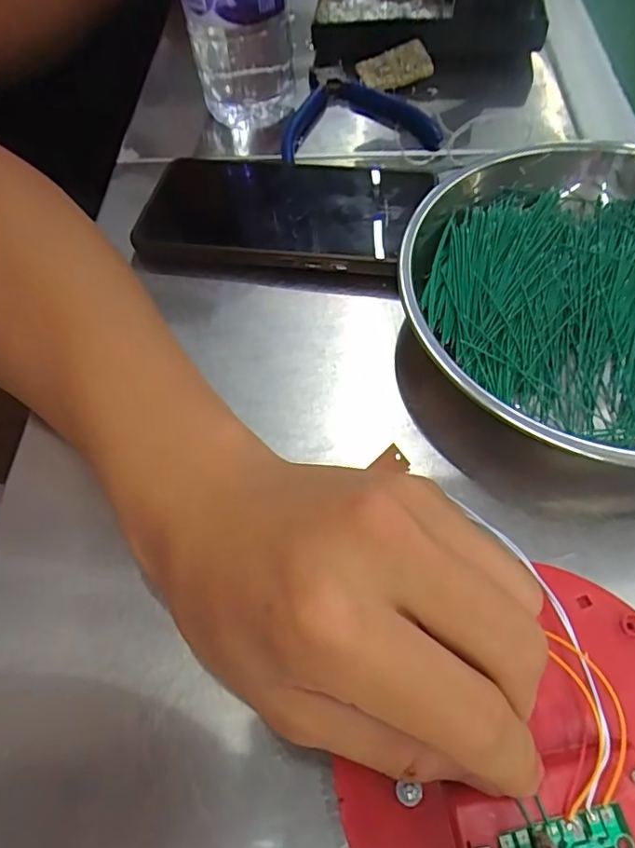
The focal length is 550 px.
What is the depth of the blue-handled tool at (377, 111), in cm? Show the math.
Opposite edges: (281, 141), (441, 128)
Real span across the view ≈ 10.7 cm
Apparent span = √((441 - 281)² + (141 - 128)²) = 161 px
Depth = focal length · real span / apparent span = 550 · 10.7 / 161 = 36.6 cm
